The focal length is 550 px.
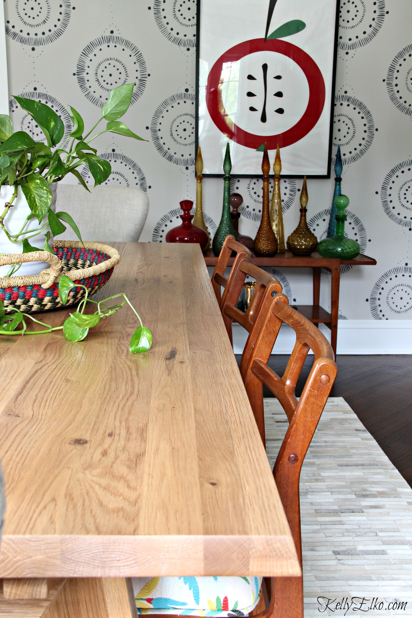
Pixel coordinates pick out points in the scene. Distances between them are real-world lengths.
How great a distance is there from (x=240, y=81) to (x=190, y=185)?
0.63 meters

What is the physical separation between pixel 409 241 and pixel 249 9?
161 centimetres

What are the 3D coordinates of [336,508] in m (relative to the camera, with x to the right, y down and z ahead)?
(0.41, 0.63, 1.74)

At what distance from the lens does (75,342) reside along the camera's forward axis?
38.0 inches

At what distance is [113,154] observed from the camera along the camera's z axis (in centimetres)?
315

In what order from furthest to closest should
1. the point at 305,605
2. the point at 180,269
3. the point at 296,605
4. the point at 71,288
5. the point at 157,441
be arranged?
1. the point at 180,269
2. the point at 305,605
3. the point at 71,288
4. the point at 296,605
5. the point at 157,441

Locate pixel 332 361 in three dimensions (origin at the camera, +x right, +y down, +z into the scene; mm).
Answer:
(169, 70, 736)

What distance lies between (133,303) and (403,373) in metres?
2.27

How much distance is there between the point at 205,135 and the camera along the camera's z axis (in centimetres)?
312

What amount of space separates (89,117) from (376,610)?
275cm

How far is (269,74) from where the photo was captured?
10.1ft

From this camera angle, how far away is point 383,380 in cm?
298

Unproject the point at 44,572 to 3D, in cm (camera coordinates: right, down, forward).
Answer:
(-14, 23, 47)

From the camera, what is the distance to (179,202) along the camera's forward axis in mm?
3225

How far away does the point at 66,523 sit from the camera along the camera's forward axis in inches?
18.7

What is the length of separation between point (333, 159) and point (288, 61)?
600 millimetres

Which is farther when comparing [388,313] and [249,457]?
[388,313]

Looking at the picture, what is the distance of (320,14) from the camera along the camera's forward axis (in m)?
3.02

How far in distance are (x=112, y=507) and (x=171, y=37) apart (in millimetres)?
3032

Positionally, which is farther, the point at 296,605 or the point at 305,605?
the point at 305,605

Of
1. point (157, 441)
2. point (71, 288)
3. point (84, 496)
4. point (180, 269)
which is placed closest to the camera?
point (84, 496)

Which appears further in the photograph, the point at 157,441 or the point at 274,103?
the point at 274,103

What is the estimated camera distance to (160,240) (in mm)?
3271
